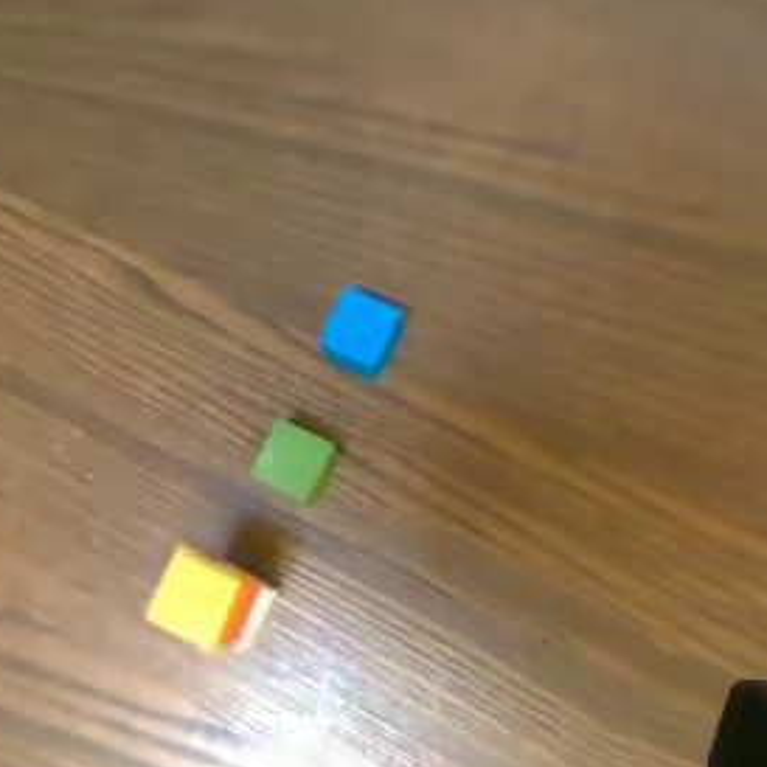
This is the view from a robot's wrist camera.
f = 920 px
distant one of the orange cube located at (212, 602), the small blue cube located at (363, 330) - the small blue cube
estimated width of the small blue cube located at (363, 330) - 3.0 cm
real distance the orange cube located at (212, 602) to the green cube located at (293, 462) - 7.2 cm
